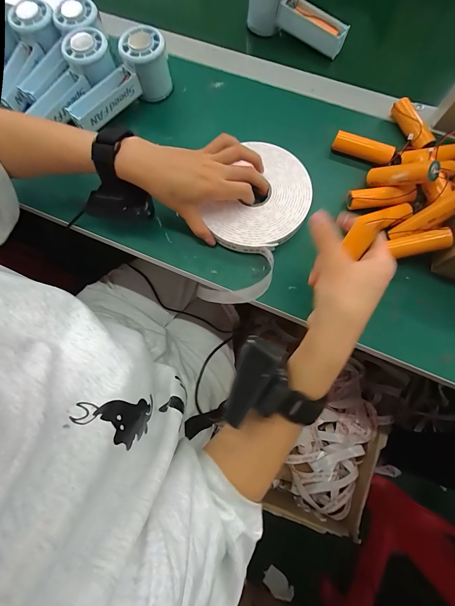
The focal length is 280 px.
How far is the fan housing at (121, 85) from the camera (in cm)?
36.1
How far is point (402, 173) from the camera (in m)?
0.301
